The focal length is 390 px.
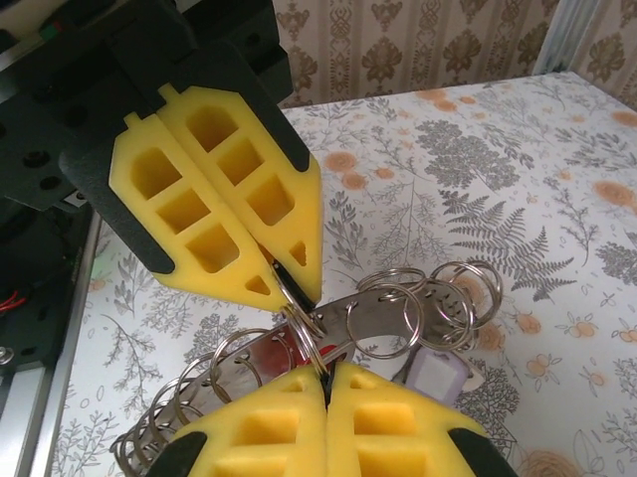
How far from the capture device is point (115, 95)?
0.311ft

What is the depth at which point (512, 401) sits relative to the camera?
27.3 centimetres

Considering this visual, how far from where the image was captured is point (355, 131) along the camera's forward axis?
51.6 centimetres

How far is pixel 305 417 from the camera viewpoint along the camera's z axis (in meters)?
0.068

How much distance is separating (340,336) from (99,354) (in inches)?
10.67

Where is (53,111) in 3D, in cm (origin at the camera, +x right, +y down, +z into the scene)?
(-6.7, -3.2, 9.6)

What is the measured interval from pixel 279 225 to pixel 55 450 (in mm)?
272

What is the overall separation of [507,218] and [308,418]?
1.274 ft

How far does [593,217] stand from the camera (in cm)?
39.8

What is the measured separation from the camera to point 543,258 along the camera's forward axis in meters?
0.362

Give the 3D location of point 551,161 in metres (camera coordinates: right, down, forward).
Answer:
(0.278, -0.093, 0.464)

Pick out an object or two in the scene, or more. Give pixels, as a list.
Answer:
- keyring (383, 303)

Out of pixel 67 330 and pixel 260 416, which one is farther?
pixel 67 330

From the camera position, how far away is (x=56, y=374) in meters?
0.295

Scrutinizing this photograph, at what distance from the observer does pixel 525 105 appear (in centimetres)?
55.8

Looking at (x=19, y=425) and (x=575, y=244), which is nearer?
(x=19, y=425)

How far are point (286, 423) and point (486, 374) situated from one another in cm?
26.0

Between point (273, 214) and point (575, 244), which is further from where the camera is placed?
point (575, 244)
